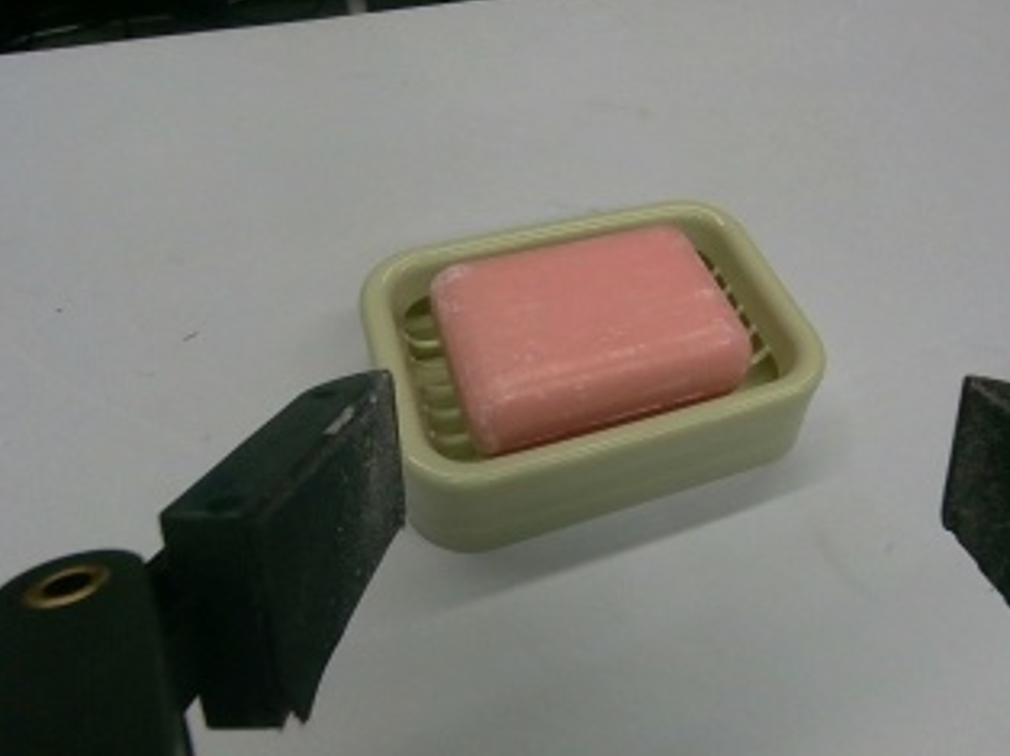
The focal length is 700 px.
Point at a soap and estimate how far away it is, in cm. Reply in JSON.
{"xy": [593, 332], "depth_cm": 17.8}
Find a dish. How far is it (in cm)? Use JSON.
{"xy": [599, 474], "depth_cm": 18.0}
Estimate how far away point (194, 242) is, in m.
0.246
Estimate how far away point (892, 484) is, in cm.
21.1
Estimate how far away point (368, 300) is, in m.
0.195
